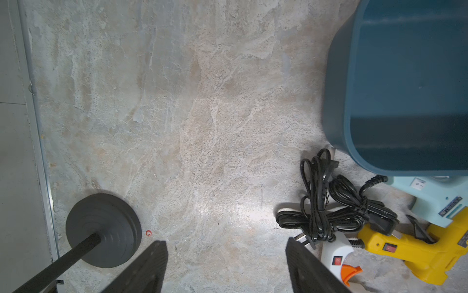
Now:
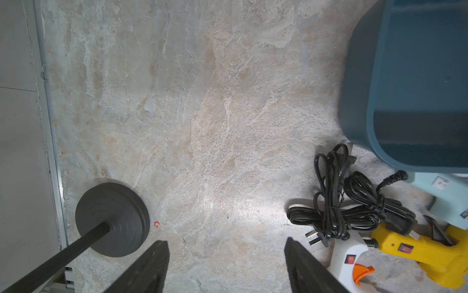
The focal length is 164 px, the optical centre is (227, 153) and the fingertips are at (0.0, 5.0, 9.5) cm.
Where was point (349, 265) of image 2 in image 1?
[336, 266]
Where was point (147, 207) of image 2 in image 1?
[138, 217]
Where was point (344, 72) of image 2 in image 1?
[324, 81]
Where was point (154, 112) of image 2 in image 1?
[143, 122]
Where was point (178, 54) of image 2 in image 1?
[164, 66]
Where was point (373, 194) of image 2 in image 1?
[356, 197]
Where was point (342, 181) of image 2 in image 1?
[327, 185]
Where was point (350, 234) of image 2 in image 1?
[336, 236]
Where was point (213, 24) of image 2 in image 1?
[198, 37]
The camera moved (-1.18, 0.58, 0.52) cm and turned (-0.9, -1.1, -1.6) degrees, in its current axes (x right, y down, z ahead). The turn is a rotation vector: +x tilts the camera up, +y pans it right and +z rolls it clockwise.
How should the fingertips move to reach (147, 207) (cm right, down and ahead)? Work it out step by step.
Match in image 1: (138, 217)
Lens distortion: small
With the camera's turn undone = (138, 217) rotated by (0.9, 1.1, 1.6) degrees = (141, 211)
Disparity in x = 141 - 147 = -6 px, too small to triangulate
Estimated depth ≈ 24.6 cm
Right of the camera ≈ -12.0 cm
Down from the camera ≈ 7.6 cm
Offset = (right, down, depth) - fingertips = (-12.0, 7.6, 24.6) - (0.0, 5.0, 9.5) = (-12.0, 2.6, 15.1) cm
Between the fingers? no
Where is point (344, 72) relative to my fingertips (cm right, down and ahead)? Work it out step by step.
Match in image 1: (324, 81)
Lens distortion: small
With the camera's turn undone = (324, 81) rotated by (0.9, 1.1, 1.6) degrees = (331, 80)
Disparity in x = 331 - 344 = -13 px
Pixels from centre = 331 - 227 = 104 px
Depth = (focal length * move right - pixels from centre * move ahead) / disparity = (164 * (-1.18) - 104 * 0.52) / (-13) = (-193.52 - 54.08) / (-13) = -247.6 / (-13) = 19.0 cm
Right of the camera ≈ 13.5 cm
Down from the camera ≈ -8.8 cm
Offset = (right, down, depth) - fingertips = (13.5, -8.8, 19.0) - (0.0, 5.0, 9.5) = (13.5, -13.8, 9.5) cm
Between the fingers? no
